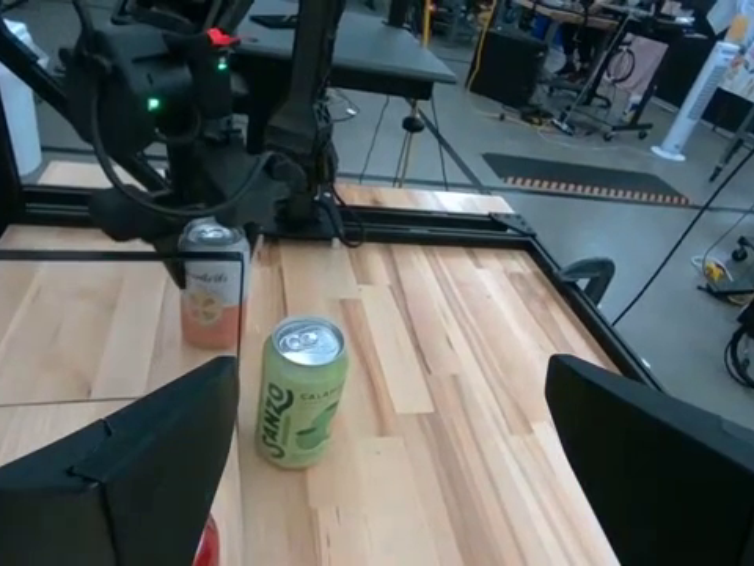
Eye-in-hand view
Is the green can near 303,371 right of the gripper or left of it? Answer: left
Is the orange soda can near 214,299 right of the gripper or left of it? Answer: left
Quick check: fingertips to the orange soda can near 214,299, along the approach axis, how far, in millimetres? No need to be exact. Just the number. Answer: 334
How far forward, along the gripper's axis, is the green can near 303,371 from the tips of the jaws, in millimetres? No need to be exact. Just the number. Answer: 220
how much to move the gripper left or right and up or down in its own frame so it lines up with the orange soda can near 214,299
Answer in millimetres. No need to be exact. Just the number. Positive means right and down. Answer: [-137, 118]
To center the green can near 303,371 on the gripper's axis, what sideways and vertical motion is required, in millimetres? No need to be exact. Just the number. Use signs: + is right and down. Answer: [-45, 127]
